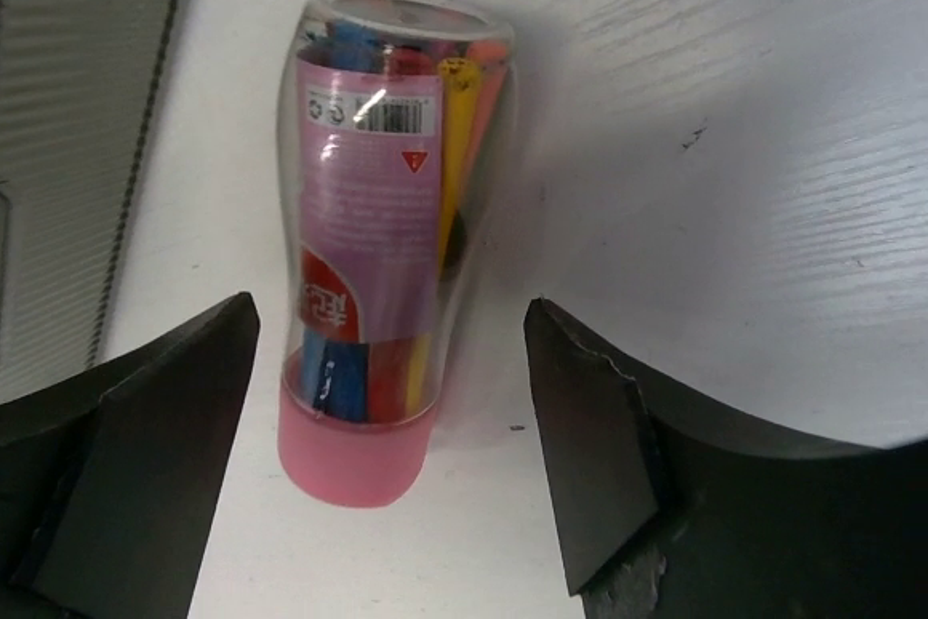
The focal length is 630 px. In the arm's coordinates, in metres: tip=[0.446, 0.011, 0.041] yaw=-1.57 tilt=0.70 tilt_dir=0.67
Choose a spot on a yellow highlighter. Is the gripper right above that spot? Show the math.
Yellow highlighter: pixel (460, 74)
Going straight down, the gripper lands at: (390, 314)
Offset right in the image ≈ 0.023 m
Offset up in the image ≈ 0.058 m
Image right, in the arm's axes = (cos(yaw), sin(yaw)) = (cos(-1.57), sin(-1.57)) = (0.001, -1.000)
Image up, in the arm's axes = (-sin(yaw), cos(yaw)) = (1.000, 0.001)
Move = offset right × image right + offset up × image up = 0.023 × (0.001, -1.000) + 0.058 × (1.000, 0.001) = (0.058, -0.023) m
Target = tip + move = (0.446, 0.011) + (0.058, -0.023) = (0.504, -0.012) m
Length of the move = √(0.058² + (-0.023)²) = 0.062 m
Lined up (within 0.02 m)? 0.062 ≥ 0.02, so no
